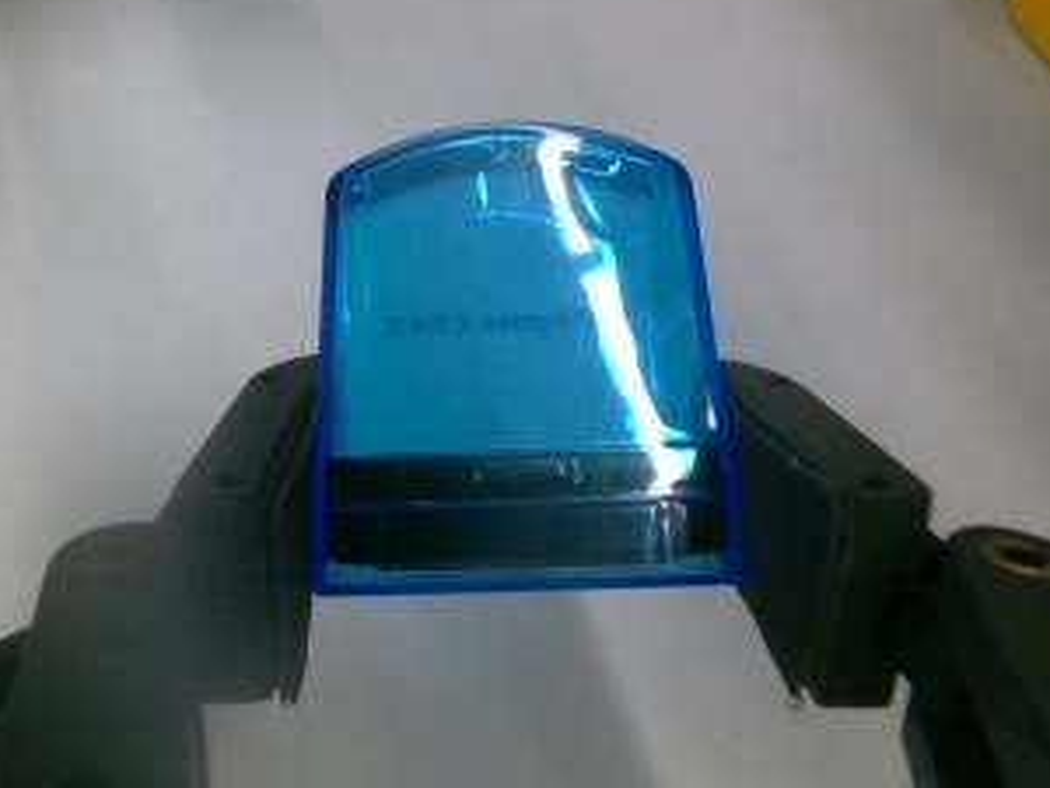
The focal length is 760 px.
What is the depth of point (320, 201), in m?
0.222
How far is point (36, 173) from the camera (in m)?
0.234
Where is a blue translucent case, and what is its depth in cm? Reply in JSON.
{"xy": [523, 446], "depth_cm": 8.0}
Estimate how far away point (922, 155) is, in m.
0.214
